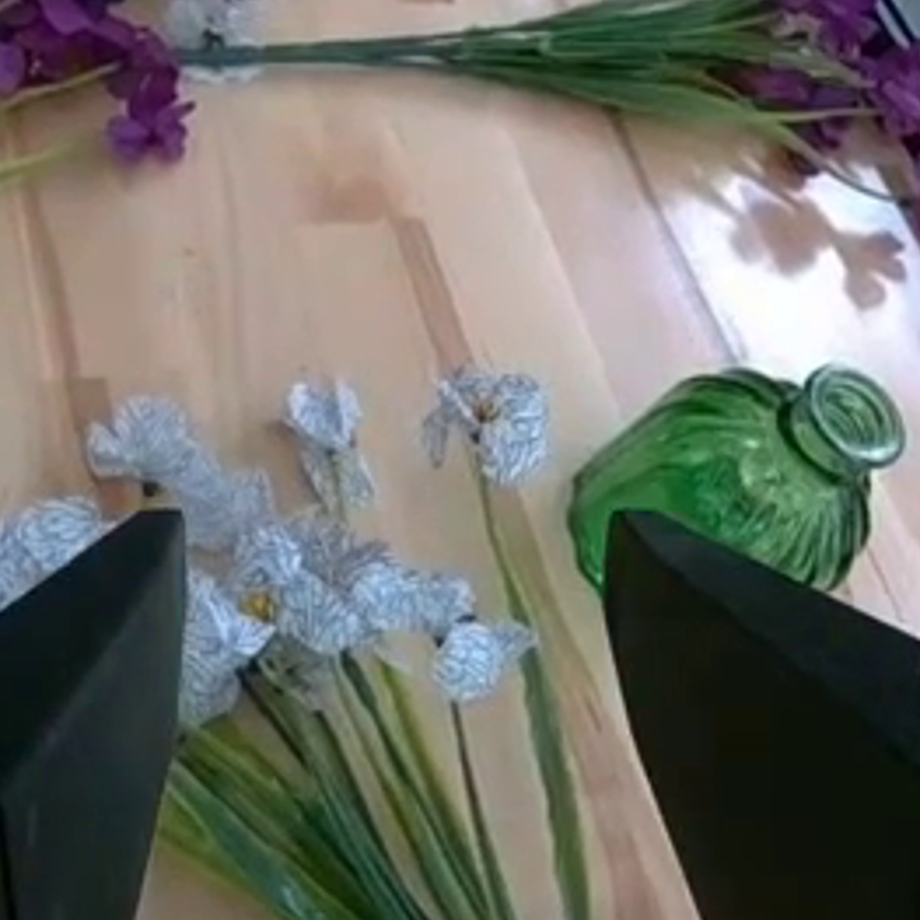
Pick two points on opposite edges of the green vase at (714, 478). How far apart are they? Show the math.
Physical size ≈ 7.8 cm
Endpoints: (574, 481), (872, 476)
Size in pixels = sqrt((872 - 574)^2 + (481 - 476)^2) = 298 px
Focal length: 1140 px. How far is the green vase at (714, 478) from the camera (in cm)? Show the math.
Depth = focal length * physical size / size in pixels = 1140 * 7.8 / 298 = 29.8 cm
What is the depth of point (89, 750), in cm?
7.2
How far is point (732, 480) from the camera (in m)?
0.28
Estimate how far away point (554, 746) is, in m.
0.28
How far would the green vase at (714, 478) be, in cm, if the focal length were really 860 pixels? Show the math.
Depth = focal length * physical size / size in pixels = 860 * 7.8 / 298 = 22.5 cm
